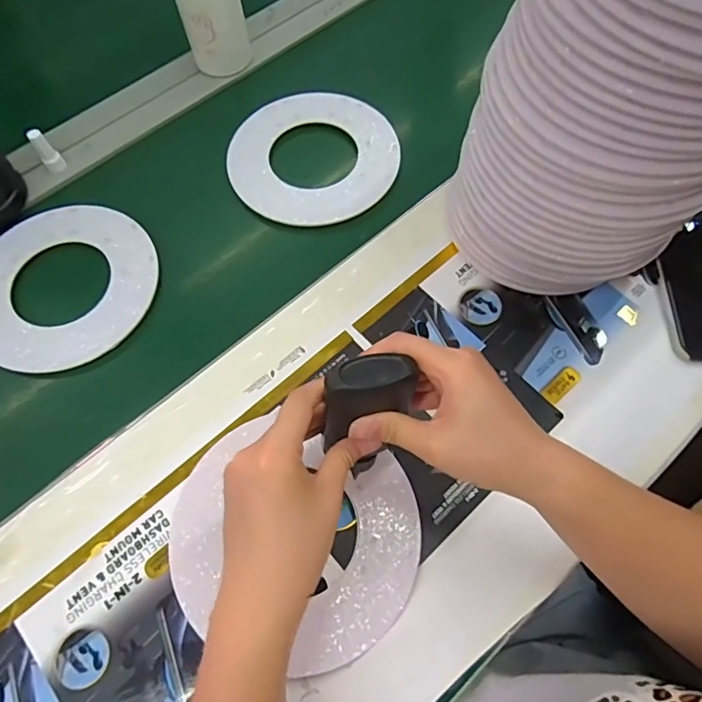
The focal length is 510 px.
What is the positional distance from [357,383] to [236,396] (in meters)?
0.22

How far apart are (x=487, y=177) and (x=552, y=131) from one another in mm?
69

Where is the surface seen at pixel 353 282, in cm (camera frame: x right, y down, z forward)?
(0.2, -7.0, 52.5)

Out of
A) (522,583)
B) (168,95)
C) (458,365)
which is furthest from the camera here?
(168,95)

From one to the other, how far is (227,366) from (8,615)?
0.859 ft

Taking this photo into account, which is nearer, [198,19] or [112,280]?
[112,280]

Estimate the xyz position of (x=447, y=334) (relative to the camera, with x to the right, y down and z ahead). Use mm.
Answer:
(93, -16, 493)

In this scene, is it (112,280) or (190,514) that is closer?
(190,514)

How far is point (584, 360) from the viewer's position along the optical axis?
476 millimetres

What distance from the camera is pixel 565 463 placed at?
0.30 meters

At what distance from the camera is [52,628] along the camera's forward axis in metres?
0.40

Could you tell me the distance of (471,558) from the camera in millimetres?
411

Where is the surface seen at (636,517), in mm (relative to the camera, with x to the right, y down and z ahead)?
(173, 101, 312)

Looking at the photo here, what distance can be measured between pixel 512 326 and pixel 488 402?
0.746ft

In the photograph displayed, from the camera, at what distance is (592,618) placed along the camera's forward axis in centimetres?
49.1

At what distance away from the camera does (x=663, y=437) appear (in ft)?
1.47

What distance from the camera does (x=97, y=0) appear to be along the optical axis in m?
1.02

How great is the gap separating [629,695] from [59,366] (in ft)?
1.67

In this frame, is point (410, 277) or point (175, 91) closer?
point (410, 277)

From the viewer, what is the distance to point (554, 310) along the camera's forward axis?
500 mm

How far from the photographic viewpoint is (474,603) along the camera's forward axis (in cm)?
40.0

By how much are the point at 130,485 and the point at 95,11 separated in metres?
1.05

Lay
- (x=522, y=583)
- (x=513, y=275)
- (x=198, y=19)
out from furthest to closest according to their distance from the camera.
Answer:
(x=198, y=19)
(x=513, y=275)
(x=522, y=583)
